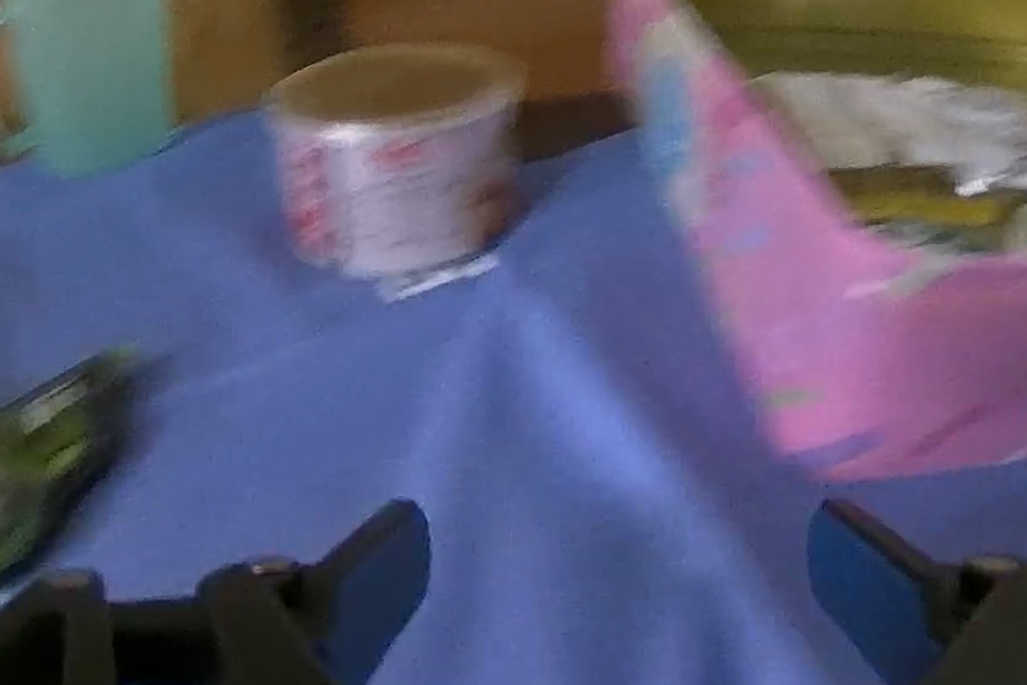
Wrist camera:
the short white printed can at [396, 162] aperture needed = 8.1 centimeters
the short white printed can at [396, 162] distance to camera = 27.2 centimeters
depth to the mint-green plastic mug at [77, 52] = 33.1 centimeters
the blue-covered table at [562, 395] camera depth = 24.1 centimeters
